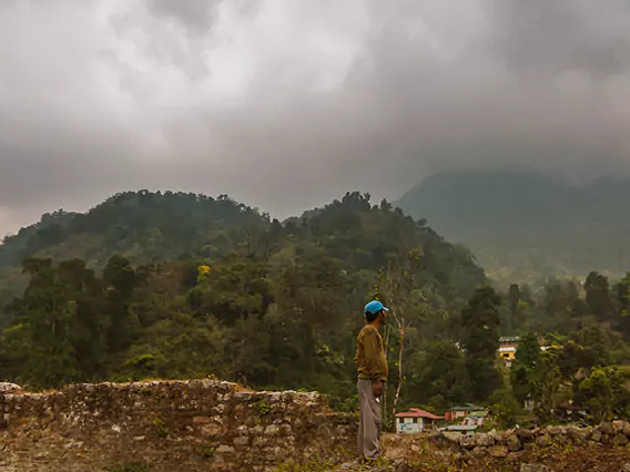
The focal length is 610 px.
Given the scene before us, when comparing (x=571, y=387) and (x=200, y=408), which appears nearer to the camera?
(x=200, y=408)

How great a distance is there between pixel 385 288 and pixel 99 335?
790 inches

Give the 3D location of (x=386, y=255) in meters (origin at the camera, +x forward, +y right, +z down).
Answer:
(75.99, 9.16, 2.52)

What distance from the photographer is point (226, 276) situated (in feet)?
130

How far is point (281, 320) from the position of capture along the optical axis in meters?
34.9

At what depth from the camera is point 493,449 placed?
7.28 metres

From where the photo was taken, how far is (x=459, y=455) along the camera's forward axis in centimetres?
714

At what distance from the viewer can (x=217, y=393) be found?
28.2 ft

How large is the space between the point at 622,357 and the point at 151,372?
104 ft

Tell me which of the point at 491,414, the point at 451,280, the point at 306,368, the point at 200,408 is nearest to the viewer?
the point at 200,408

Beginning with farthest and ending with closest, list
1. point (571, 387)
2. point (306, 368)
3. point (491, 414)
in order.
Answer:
point (306, 368), point (571, 387), point (491, 414)

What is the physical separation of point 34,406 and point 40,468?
2.81ft

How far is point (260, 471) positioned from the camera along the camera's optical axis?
8.25m

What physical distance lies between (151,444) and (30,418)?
1834mm

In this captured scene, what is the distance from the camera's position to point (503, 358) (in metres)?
40.0

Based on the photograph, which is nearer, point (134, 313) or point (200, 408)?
point (200, 408)

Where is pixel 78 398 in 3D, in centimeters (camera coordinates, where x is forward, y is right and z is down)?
(893, -330, 231)

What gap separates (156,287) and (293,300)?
1173cm

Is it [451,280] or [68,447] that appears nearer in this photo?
[68,447]

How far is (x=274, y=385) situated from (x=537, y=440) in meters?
26.2

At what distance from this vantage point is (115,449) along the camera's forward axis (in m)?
8.65

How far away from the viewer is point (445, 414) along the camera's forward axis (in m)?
26.9

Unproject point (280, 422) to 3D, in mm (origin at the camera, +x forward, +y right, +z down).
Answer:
(8321, -449, 2552)
